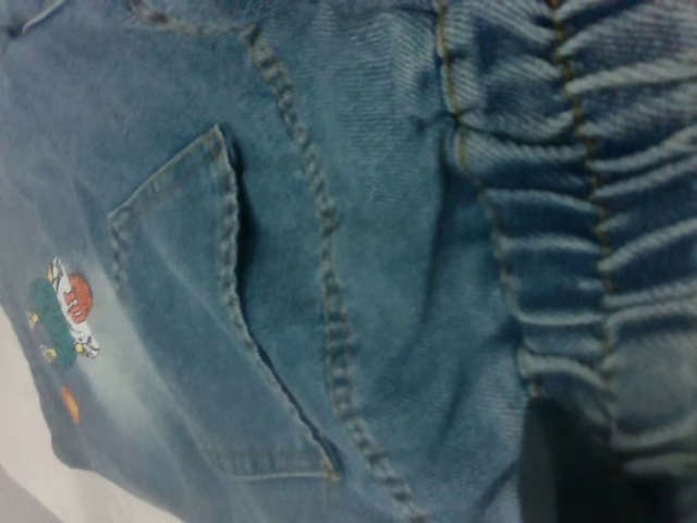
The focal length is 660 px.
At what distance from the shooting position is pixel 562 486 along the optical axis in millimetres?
96

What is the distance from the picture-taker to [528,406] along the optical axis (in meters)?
0.122

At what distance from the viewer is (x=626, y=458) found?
0.366 ft

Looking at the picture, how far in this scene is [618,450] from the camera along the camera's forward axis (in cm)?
11.4

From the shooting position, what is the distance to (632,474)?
11.0 cm

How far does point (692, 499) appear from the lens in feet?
0.310

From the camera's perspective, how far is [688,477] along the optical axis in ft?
0.323

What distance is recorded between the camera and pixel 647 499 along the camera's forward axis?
0.106 m

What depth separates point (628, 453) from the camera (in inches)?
4.37
